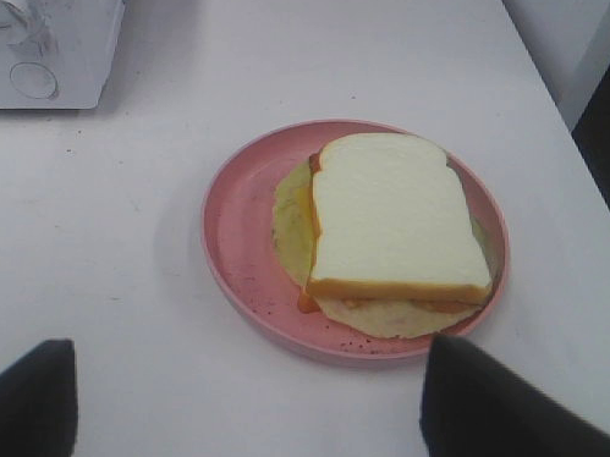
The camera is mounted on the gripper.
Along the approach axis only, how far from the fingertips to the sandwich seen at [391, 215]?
26.5 centimetres or so.
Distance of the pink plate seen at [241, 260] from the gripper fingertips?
30.9 centimetres, roughly.
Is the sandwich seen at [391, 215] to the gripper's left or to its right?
From what I can see, right.
